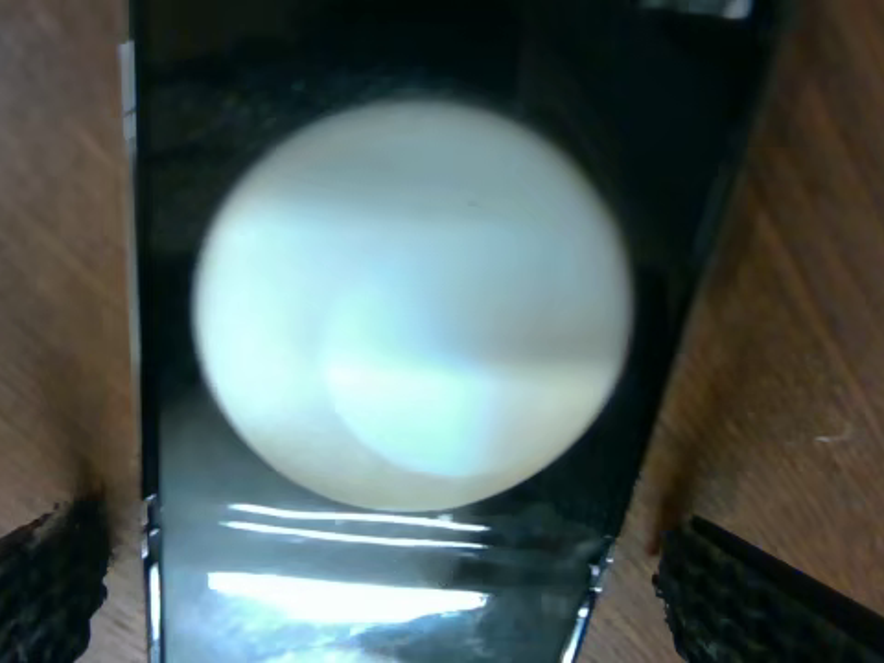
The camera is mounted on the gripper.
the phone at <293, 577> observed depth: 94 mm
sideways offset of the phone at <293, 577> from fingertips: 15 mm to the left
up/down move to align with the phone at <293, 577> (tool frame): 4 mm down
